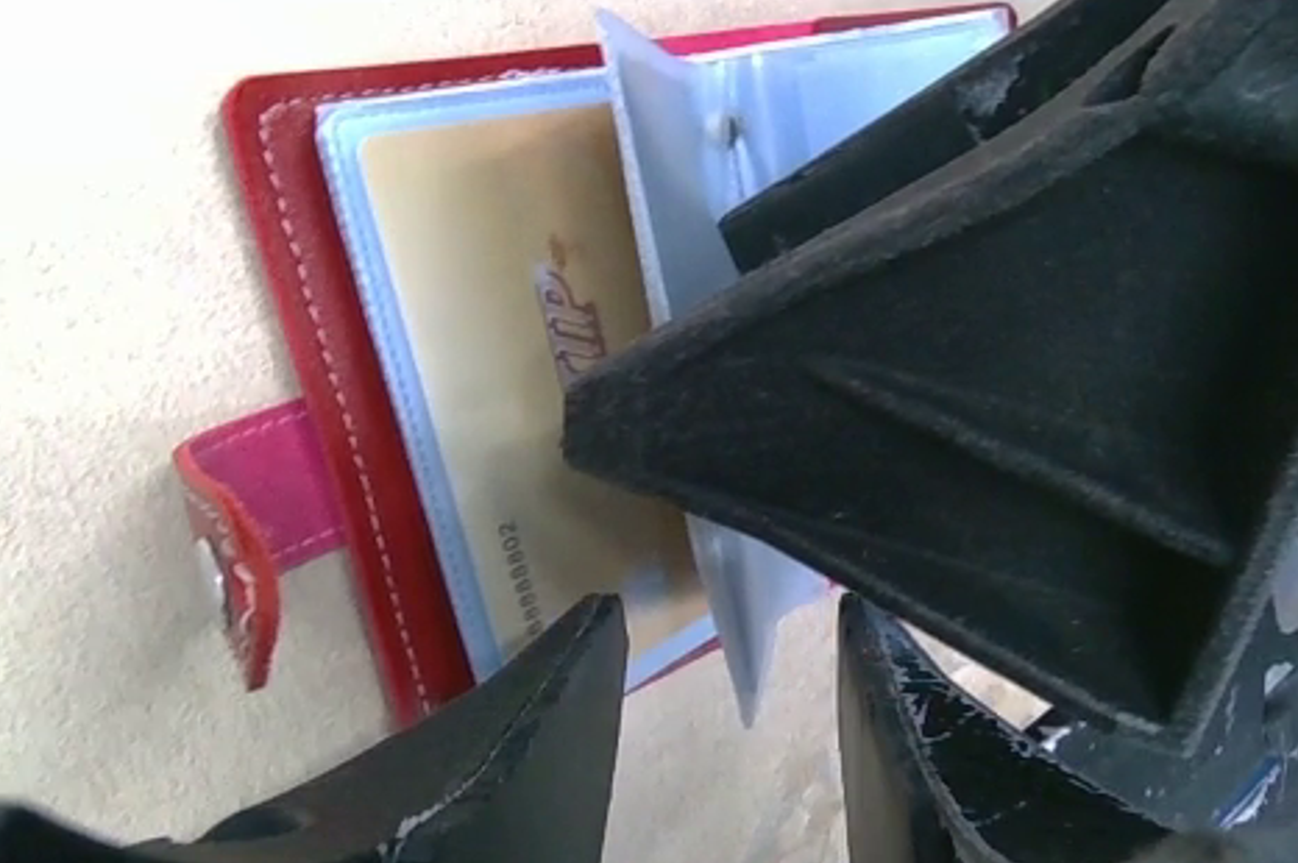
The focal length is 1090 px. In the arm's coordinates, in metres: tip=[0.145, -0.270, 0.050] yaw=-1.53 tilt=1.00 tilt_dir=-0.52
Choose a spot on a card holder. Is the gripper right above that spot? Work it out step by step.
Card holder: at (305, 260)
Where the gripper would land: (728, 617)
Offset right in the picture: about -0.045 m
Offset up in the picture: about 0.048 m
Picture right, in the arm's axes = (cos(yaw), sin(yaw)) = (cos(-1.53), sin(-1.53)) = (0.041, -0.999)
Picture up, in the arm's axes = (-sin(yaw), cos(yaw)) = (0.999, 0.041)
Move = offset right * picture right + offset up * picture up = -0.045 * (0.041, -0.999) + 0.048 * (0.999, 0.041) = (0.046, 0.047) m
Goal = tip + move = (0.145, -0.270) + (0.046, 0.047) = (0.191, -0.223) m
Length of the move = sqrt(0.046^2 + 0.047^2) = 0.066 m
Lined up (within 0.02 m)? 0.066 >= 0.02, so no
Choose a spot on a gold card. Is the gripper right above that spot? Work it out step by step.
Gold card: at (513, 360)
Where the gripper would land: (728, 617)
Offset right in the picture: about -0.016 m
Offset up in the picture: about 0.035 m
Picture right, in the arm's axes = (cos(yaw), sin(yaw)) = (cos(-1.53), sin(-1.53)) = (0.041, -0.999)
Picture up, in the arm's axes = (-sin(yaw), cos(yaw)) = (0.999, 0.041)
Move = offset right * picture right + offset up * picture up = -0.016 * (0.041, -0.999) + 0.035 * (0.999, 0.041) = (0.034, 0.017) m
Goal = tip + move = (0.145, -0.270) + (0.034, 0.017) = (0.179, -0.253) m
Length of the move = sqrt(0.034^2 + 0.017^2) = 0.038 m
Lined up (within 0.02 m)? 0.038 >= 0.02, so no
